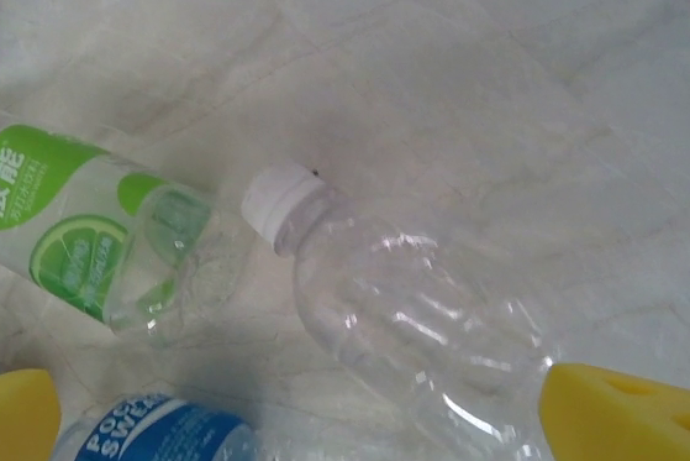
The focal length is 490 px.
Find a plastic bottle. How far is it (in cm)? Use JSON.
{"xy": [120, 241], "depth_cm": 16.5}
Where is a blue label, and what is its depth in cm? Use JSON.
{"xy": [151, 449], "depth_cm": 16.1}
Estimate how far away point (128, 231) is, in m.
0.164
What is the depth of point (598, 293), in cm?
17.1
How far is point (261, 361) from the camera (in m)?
0.207
